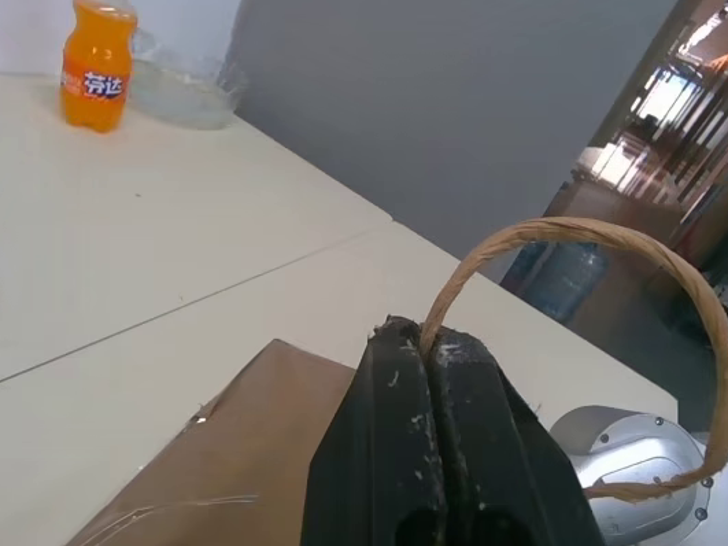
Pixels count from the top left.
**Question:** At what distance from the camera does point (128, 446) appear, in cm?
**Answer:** 27.6 cm.

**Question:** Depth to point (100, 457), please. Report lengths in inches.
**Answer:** 10.5 in.

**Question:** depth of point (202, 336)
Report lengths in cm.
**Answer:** 36.7 cm.

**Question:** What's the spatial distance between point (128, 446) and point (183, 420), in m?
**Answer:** 0.034 m.

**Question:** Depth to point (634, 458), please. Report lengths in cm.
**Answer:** 22.5 cm.

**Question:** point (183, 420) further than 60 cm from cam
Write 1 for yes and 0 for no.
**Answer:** 0

